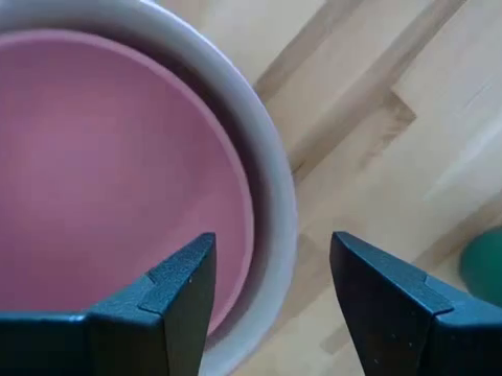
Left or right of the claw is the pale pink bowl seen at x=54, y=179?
left
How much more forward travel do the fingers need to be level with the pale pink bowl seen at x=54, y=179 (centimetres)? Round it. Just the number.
6
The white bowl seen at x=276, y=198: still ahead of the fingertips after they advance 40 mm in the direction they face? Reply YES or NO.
NO
